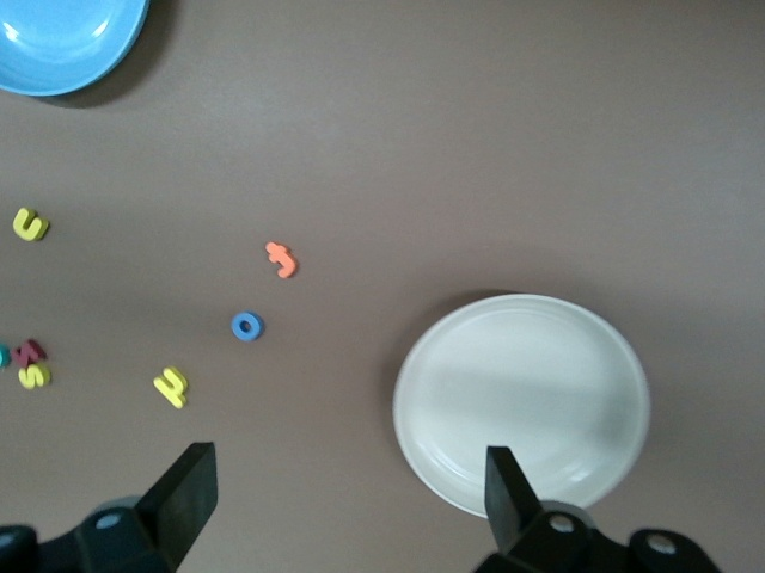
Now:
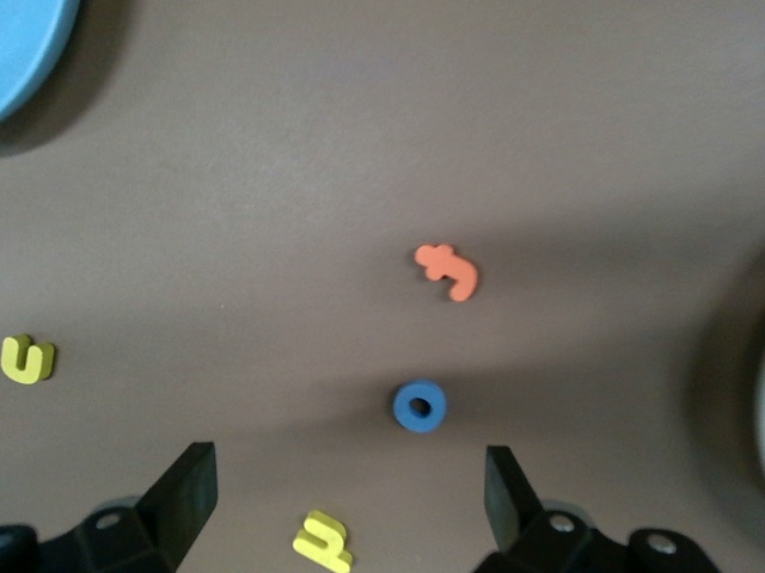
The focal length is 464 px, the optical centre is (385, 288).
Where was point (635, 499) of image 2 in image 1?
[342, 412]
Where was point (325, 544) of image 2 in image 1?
[172, 387]
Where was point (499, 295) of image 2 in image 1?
[304, 281]
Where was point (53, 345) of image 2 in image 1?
[48, 222]
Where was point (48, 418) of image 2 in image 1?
[30, 262]
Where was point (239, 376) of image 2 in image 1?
[153, 277]
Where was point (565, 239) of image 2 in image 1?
[345, 265]
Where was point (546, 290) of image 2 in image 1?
[328, 287]
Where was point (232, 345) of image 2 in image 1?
[155, 258]
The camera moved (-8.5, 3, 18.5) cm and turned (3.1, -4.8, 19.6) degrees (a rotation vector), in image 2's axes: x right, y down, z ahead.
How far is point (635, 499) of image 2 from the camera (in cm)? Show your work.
Same point in image 1: (342, 412)
Lens distortion: small
Without the rotation = (342, 412) rotated by (-3.1, 4.8, -19.6) degrees = (429, 440)
Disparity in x = 429 - 635 = -206 px
Pixels from centre = 429 - 385 = 44 px
Depth = (focal length * move right - pixels from centre * move ahead) / disparity = (464 * (-8.5) - 44 * 18.5) / (-206) = (-3944 - 814) / (-206) = -4758 / (-206) = 23.1 cm
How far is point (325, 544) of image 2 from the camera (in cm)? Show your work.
Same point in image 1: (172, 387)
Lens distortion: small
Without the rotation = (172, 387) rotated by (-3.1, 4.8, -19.6) degrees = (262, 468)
Disparity in y = 468 - 544 = -76 px
Pixels from centre = 468 - 288 = 180 px
Depth = (focal length * move down - pixels from centre * move ahead) / disparity = (464 * 3 - 180 * 18.5) / (-76) = (1392 - 3330) / (-76) = -1938 / (-76) = 25.5 cm
